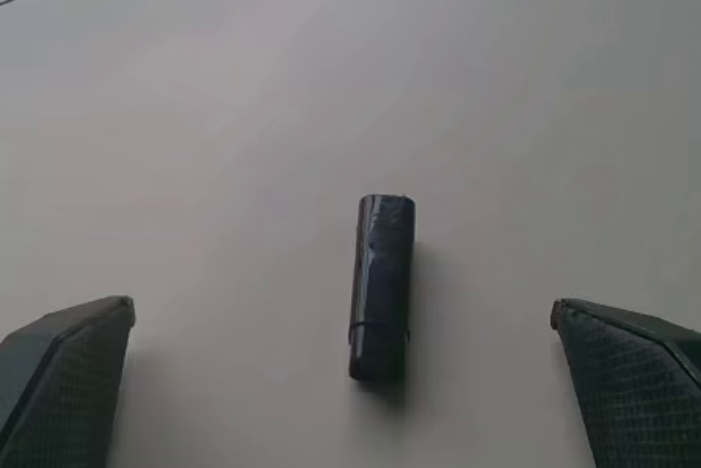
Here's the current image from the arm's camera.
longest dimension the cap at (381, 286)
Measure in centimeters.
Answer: 3.1 cm
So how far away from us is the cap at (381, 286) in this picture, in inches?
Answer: 3.8 in
